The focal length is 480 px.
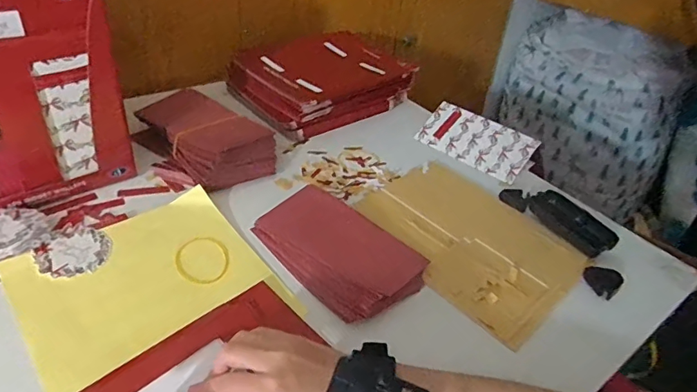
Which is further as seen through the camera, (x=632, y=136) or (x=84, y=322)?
(x=632, y=136)

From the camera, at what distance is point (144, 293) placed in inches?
19.00

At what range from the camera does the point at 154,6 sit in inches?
30.78

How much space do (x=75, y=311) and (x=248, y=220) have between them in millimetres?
194

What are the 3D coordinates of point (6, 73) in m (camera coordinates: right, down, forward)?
(-0.327, -0.118, 0.475)

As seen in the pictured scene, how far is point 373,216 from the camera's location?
59.2cm

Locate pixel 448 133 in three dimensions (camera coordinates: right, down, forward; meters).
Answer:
(0.159, -0.100, 0.763)

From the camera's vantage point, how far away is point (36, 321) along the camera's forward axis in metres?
0.443

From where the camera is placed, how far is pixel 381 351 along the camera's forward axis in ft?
1.331

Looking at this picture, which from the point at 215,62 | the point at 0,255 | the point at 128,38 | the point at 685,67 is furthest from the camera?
the point at 685,67

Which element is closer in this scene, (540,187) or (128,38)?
(540,187)

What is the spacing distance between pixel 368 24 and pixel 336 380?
36.60 inches

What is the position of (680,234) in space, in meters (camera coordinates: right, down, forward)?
(0.934, 0.109, 1.320)

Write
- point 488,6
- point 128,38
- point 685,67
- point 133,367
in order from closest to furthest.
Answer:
point 133,367 < point 128,38 < point 685,67 < point 488,6

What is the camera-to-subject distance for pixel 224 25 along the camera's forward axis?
33.66 inches

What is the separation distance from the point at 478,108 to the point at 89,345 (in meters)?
1.393

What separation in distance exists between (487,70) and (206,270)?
126.7 centimetres

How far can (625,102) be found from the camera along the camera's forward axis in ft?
4.131

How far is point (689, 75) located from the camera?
1.155 meters

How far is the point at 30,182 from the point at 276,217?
0.270 metres

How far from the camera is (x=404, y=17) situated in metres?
1.131

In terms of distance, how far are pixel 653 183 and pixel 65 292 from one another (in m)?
1.389

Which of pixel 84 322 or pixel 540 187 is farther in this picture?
pixel 540 187
